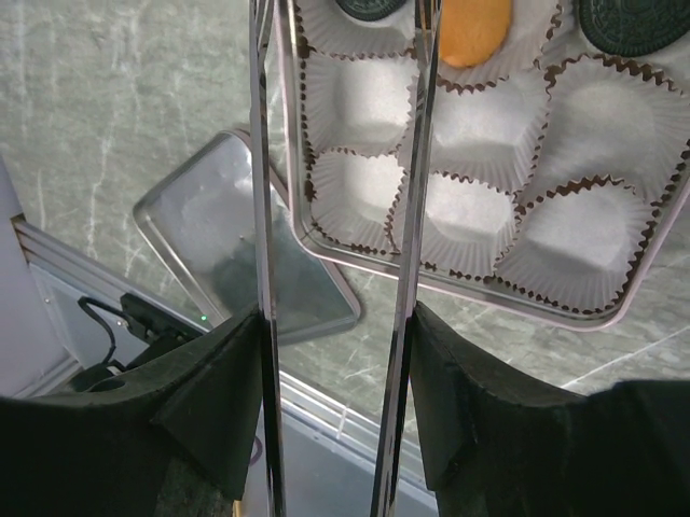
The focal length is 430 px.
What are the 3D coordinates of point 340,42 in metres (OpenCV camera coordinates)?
(-0.006, -0.108, 0.213)

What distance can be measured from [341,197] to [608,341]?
0.637 feet

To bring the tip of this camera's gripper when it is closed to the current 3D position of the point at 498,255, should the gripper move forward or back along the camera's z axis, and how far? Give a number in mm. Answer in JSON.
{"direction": "forward", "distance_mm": 82}

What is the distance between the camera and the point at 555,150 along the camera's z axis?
0.661 ft

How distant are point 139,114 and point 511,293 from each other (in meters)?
0.321

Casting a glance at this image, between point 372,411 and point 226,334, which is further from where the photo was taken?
point 372,411

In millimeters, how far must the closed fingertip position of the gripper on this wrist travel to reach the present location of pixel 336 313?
217

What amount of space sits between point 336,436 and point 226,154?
0.323 m

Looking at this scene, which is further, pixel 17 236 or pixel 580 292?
pixel 17 236

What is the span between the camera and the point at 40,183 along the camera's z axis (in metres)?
0.477

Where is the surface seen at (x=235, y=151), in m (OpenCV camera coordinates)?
(-0.089, -0.080, 0.321)

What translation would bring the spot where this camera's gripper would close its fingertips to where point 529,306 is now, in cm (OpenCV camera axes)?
(9.9, 0.8, 7.4)

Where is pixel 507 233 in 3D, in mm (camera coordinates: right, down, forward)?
(84, -13, 231)

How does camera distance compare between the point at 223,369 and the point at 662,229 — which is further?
the point at 662,229

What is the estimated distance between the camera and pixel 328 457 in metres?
0.498

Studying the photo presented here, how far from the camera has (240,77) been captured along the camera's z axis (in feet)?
0.942

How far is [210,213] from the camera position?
37.1 centimetres

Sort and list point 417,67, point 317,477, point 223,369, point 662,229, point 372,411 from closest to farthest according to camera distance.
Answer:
1. point 223,369
2. point 662,229
3. point 417,67
4. point 372,411
5. point 317,477

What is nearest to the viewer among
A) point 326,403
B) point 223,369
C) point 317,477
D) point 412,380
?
point 223,369

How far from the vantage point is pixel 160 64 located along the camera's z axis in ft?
1.023

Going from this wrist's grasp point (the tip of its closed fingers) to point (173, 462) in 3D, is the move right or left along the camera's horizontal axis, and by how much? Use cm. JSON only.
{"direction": "left", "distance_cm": 2.5}

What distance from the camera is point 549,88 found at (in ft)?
0.590

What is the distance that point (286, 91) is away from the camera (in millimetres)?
218

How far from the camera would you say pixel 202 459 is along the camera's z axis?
3.20 inches

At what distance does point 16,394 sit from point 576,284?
2.671 ft

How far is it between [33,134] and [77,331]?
0.336 meters

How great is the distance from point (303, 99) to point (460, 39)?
0.283 ft
